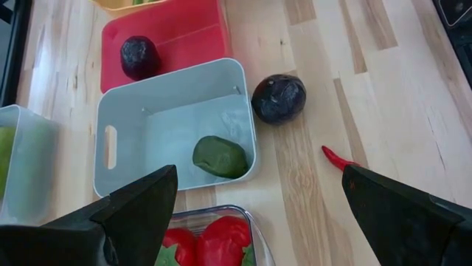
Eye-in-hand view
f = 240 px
**With pixel rows counted downward from the top edge, which has the larger row number, the small red chili at column 335, row 156 or the dark plum?**
The small red chili.

**Which side of the small red chili at column 335, row 156 is its far side from the gripper, right or left, as the camera sees it?**
Right.

